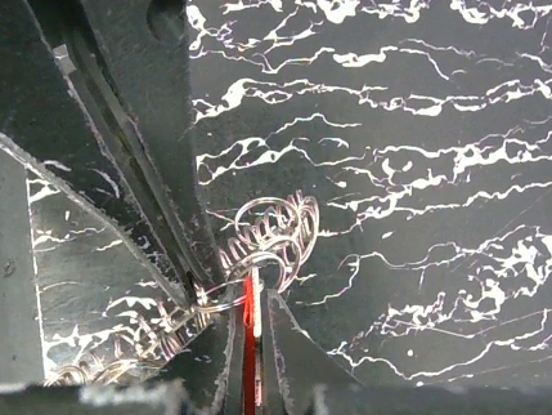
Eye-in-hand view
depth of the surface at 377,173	18.1 in
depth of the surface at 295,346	3.8 in
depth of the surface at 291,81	18.1 in
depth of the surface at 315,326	16.2 in
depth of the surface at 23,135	3.3 in
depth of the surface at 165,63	3.6 in
